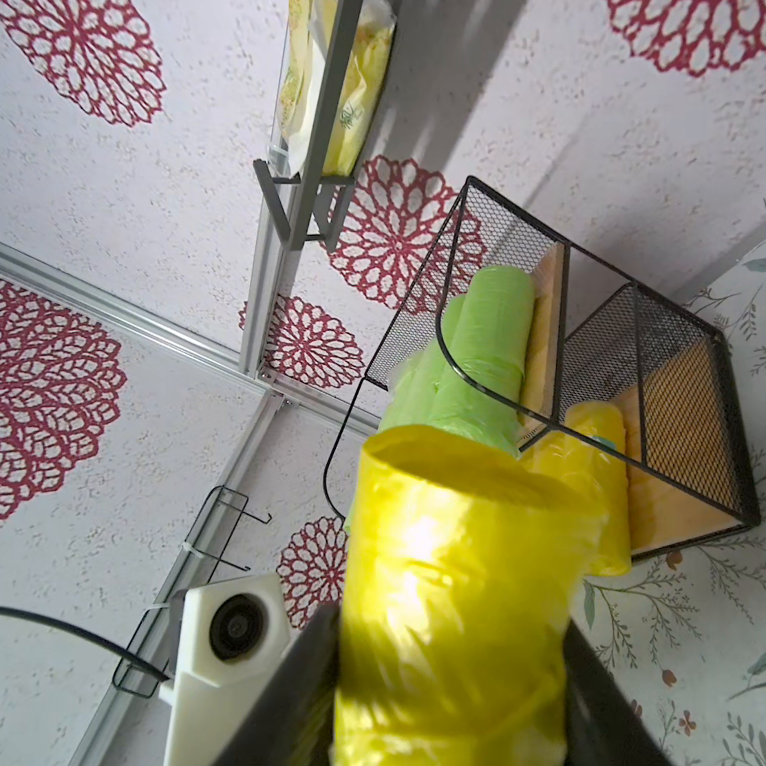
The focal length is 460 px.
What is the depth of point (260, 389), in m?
0.821
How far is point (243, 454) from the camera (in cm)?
75.0
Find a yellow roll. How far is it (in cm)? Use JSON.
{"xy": [473, 544], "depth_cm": 6.8}
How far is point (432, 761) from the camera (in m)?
0.069
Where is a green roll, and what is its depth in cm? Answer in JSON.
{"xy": [486, 346], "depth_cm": 30.9}
